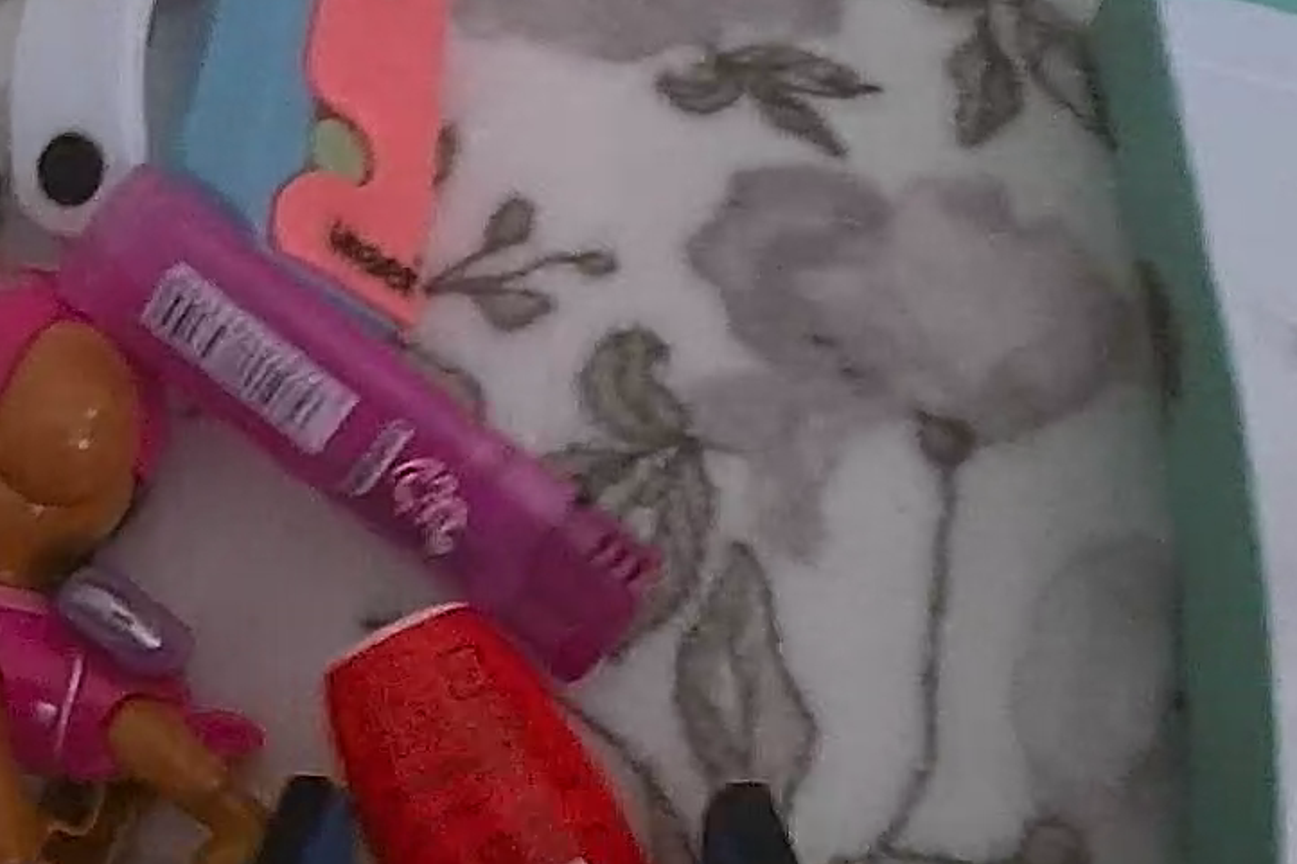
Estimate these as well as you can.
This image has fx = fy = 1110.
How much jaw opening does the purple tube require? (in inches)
0.7

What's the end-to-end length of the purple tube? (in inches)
3.2

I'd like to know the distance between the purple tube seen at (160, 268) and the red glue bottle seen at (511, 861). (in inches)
3.0

